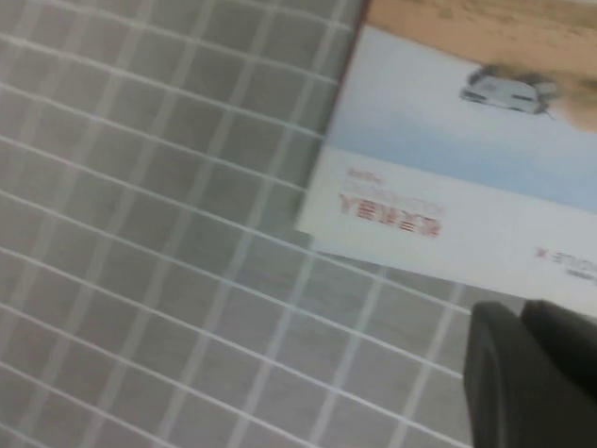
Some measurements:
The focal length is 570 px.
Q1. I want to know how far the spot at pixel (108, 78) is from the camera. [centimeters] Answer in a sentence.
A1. The spot at pixel (108, 78) lies at roughly 43.2 centimeters from the camera.

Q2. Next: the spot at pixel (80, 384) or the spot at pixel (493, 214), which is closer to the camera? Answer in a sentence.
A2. Measured from the camera, the closer of the spot at pixel (80, 384) and the spot at pixel (493, 214) is the spot at pixel (493, 214).

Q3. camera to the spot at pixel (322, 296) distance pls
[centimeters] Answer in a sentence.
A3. The z-distance from the camera to the spot at pixel (322, 296) is 37.9 centimeters.

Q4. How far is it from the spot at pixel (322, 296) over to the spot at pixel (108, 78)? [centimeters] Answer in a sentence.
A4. Measured in 3D, the distance from the spot at pixel (322, 296) to the spot at pixel (108, 78) is 23.0 centimeters.

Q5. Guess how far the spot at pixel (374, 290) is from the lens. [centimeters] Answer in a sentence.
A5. Judging by eye, the spot at pixel (374, 290) is 37.3 centimeters from the camera.

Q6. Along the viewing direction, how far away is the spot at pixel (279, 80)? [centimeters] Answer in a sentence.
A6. The depth at the spot at pixel (279, 80) is 40.4 centimeters.

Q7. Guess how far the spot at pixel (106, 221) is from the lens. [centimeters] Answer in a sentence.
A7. The spot at pixel (106, 221) has a depth from the camera of 41.8 centimeters.

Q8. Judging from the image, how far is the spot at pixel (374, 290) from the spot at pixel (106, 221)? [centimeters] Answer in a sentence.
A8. The actual distance between the spot at pixel (374, 290) and the spot at pixel (106, 221) is close to 20.1 centimeters.

